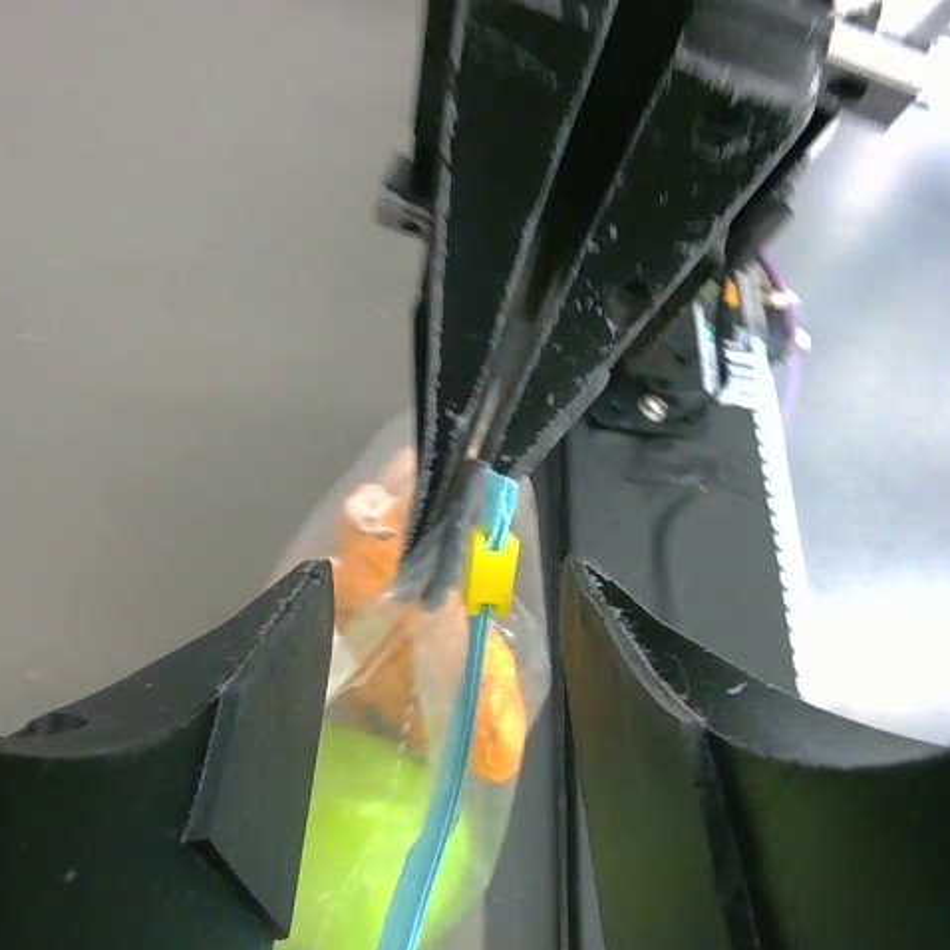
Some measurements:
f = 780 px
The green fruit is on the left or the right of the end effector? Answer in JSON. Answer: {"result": "left"}
